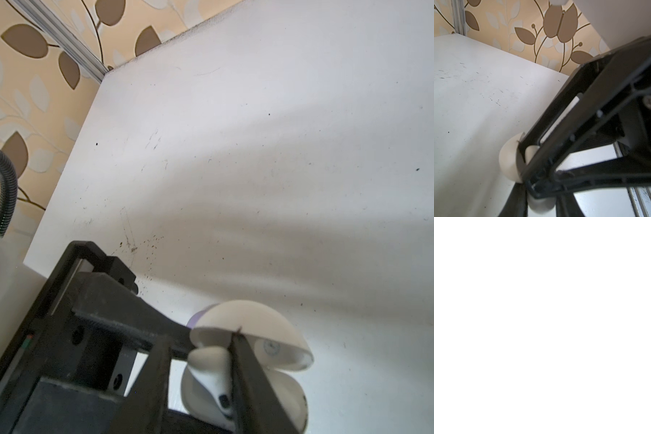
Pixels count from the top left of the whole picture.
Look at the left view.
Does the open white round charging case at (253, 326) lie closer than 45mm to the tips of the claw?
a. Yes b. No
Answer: a. Yes
